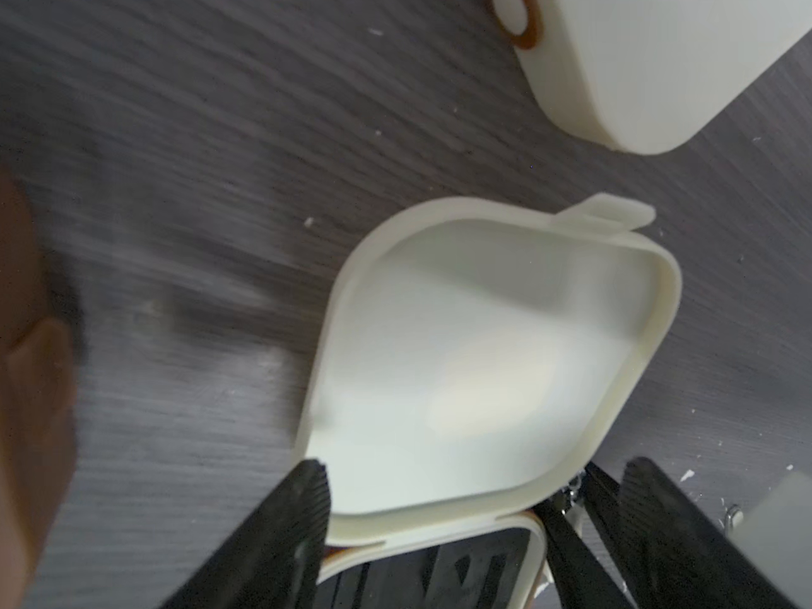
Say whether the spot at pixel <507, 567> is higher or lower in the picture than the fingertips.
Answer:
lower
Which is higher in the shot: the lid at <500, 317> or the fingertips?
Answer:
the lid at <500, 317>
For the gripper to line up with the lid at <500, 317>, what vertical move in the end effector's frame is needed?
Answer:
up by 17mm
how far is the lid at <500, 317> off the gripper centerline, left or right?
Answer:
right by 10mm
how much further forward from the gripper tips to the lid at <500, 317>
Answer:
36mm
